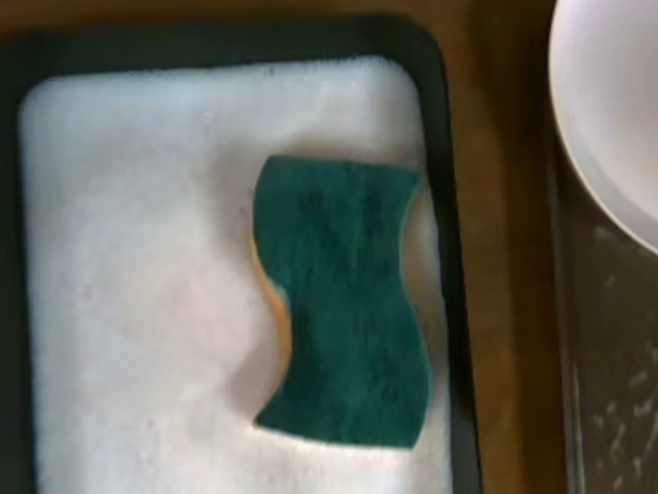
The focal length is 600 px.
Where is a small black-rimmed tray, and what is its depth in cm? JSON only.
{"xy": [0, 271], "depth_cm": 25.5}
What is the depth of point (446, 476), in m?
0.264
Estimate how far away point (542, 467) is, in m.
0.273
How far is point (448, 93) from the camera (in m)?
0.278
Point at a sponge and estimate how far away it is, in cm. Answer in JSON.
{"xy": [341, 296], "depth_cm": 24.3}
